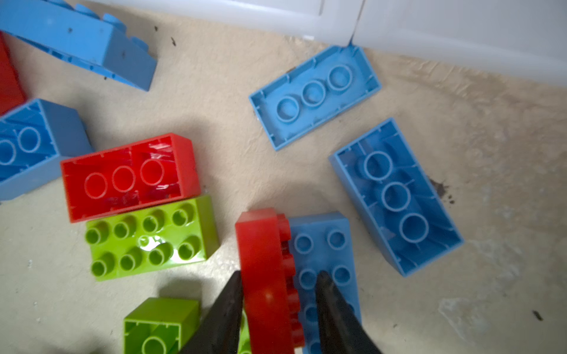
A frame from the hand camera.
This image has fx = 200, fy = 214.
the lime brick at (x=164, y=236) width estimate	0.030 m
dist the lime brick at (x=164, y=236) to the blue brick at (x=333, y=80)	0.121 m
